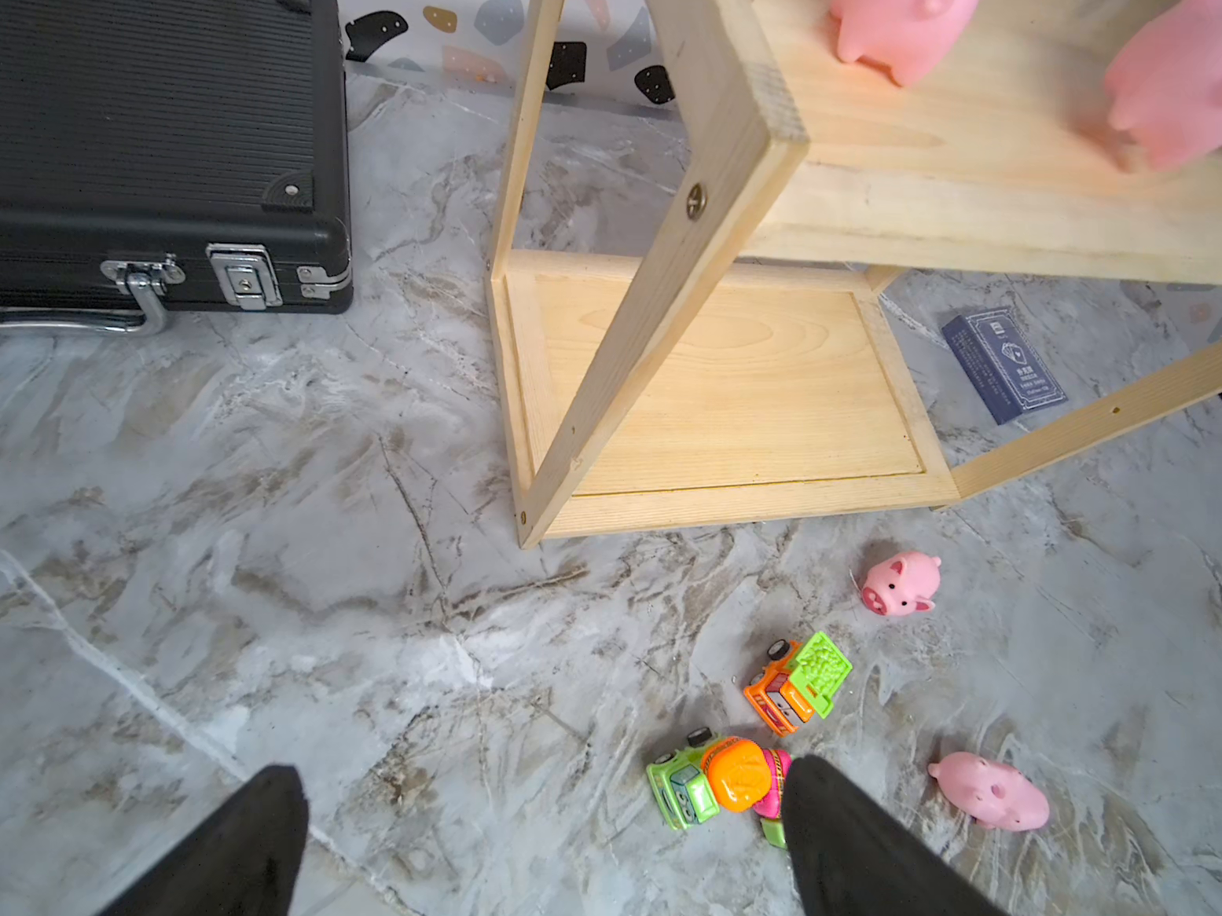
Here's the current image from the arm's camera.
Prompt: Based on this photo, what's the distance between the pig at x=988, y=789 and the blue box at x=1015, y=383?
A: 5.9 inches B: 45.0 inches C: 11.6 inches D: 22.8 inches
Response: C

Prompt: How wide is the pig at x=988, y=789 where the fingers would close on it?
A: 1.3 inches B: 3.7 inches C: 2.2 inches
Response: A

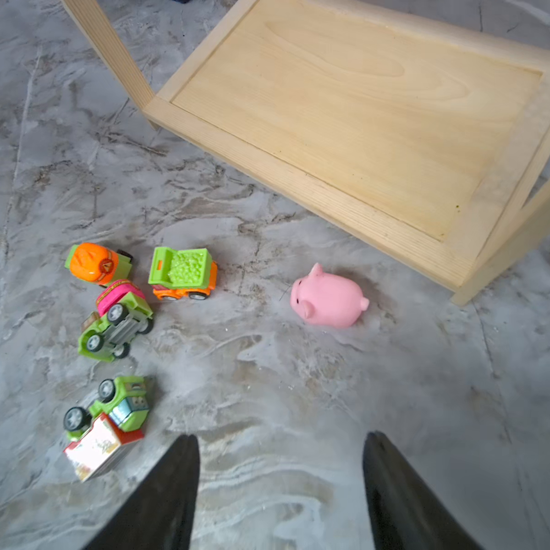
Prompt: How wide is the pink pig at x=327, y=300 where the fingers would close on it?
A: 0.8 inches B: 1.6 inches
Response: B

